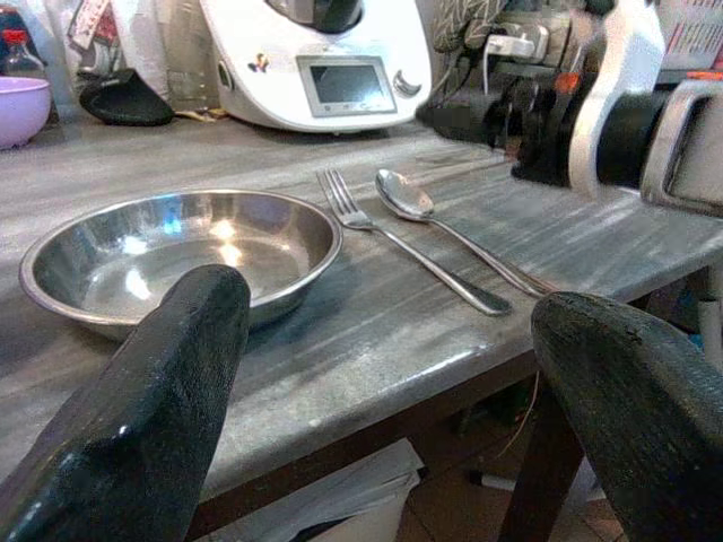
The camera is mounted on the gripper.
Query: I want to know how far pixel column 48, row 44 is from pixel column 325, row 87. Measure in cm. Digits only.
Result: 37.0
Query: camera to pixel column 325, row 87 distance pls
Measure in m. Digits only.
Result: 0.558
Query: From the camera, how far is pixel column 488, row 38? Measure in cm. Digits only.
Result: 73.3
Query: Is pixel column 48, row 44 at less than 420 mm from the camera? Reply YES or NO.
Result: NO
